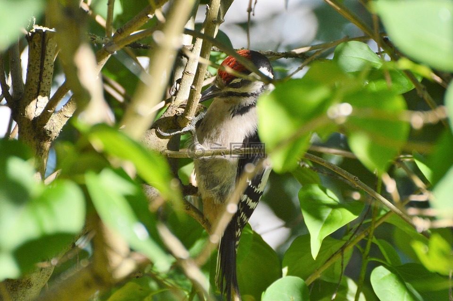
The breadth of the woodpecker at (230, 168) is about 5.8 cm.
The range from the camera to the woodpecker at (230, 168) is 49.5 cm.
